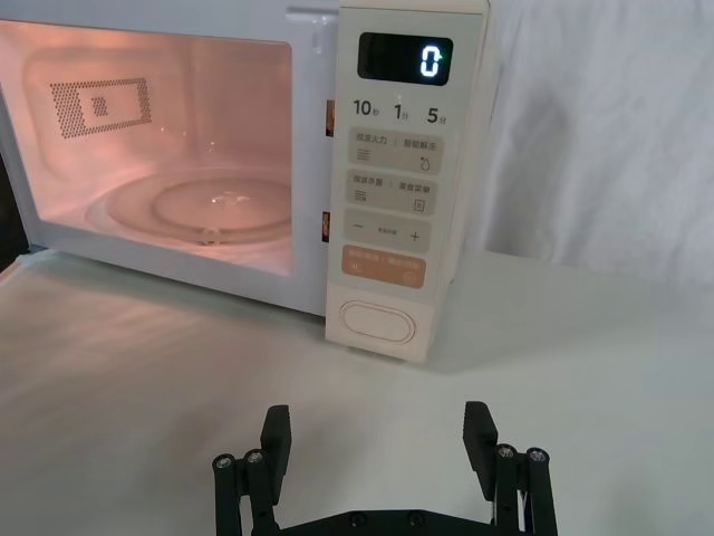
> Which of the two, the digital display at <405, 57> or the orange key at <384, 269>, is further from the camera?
the orange key
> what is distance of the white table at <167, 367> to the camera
325 millimeters
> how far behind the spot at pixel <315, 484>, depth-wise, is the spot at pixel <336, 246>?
53 millimeters
